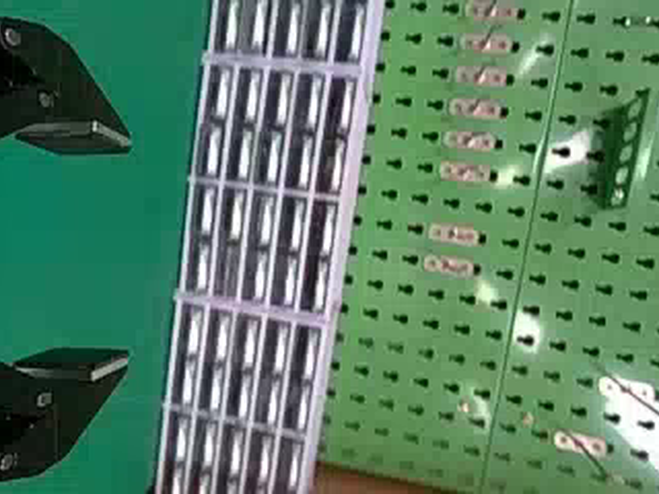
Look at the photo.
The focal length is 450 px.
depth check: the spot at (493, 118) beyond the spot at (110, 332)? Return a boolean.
true
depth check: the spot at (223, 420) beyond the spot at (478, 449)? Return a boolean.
false
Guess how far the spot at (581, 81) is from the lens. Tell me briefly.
The scene depth at the spot at (581, 81) is 67.7 cm.
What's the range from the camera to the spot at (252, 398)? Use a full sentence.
The image puts the spot at (252, 398) at a depth of 61.2 cm.
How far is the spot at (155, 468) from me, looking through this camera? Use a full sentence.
The distance between the camera and the spot at (155, 468) comes out to 65.2 cm.
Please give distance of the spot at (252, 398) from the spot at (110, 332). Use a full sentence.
The spot at (110, 332) lies at a distance from the spot at (252, 398) of about 21.4 cm.
